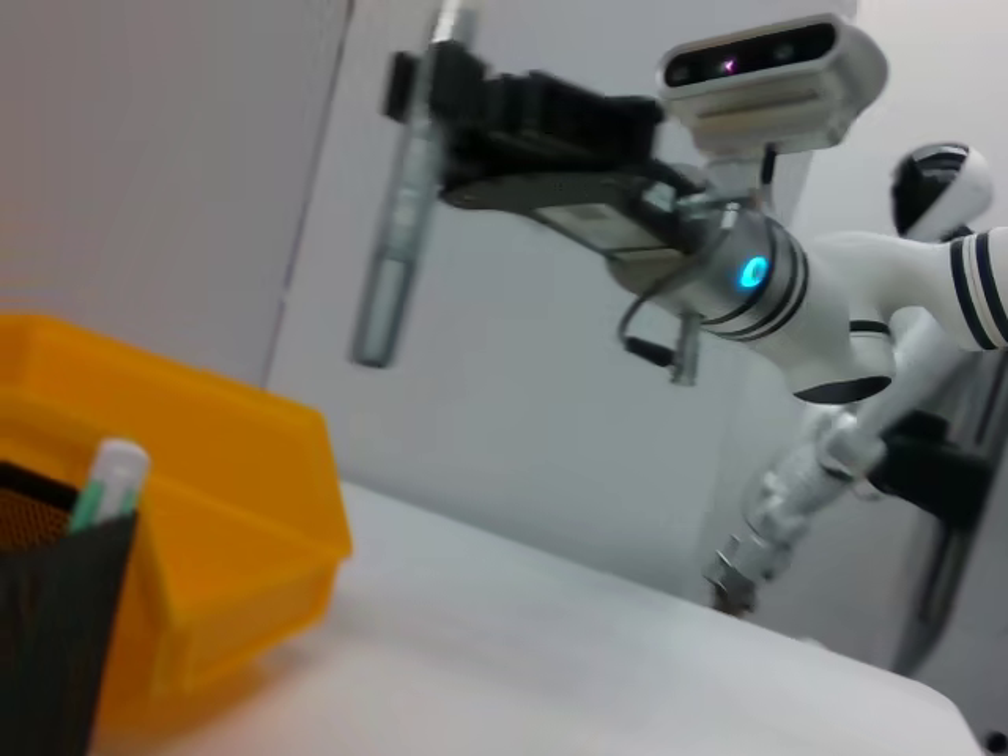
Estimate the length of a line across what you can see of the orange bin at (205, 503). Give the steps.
Actual size ≈ 18.9 cm
Edges: (127, 345), (251, 685)
Size in the image = sqrt((251 - 127)^2 + (685 - 345)^2) = 362 px
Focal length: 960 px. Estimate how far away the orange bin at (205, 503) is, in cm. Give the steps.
Distance from the camera = focal length * actual size / size in the image = 960 * 18.9 / 362 = 50.1 cm
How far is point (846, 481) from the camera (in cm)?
185.4
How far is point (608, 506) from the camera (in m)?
0.81
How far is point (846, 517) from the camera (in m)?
2.25
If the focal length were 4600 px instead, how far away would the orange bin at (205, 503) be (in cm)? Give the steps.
Distance from the camera = focal length * actual size / size in the image = 4600 * 18.9 / 362 = 240.2 cm
